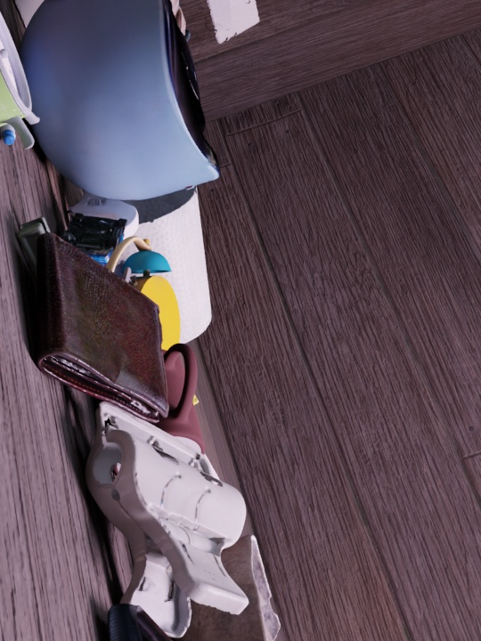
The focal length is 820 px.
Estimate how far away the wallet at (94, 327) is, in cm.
55.6
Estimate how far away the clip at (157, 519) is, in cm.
54.3
